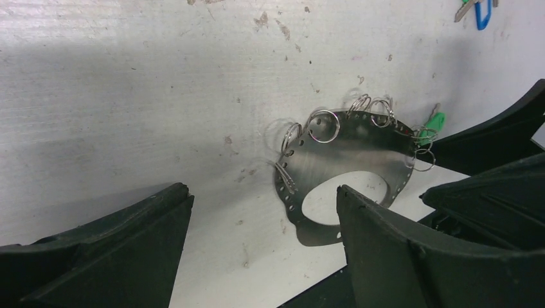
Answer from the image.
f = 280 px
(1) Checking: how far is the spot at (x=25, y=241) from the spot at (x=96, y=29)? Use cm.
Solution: 9.4 cm
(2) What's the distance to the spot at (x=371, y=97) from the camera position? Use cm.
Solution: 22.3 cm
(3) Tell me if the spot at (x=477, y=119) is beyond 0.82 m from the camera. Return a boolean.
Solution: False
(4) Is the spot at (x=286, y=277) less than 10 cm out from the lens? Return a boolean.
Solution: False
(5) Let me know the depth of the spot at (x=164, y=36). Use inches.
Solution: 5.0 in
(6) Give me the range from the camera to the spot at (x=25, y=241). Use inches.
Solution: 4.6 in
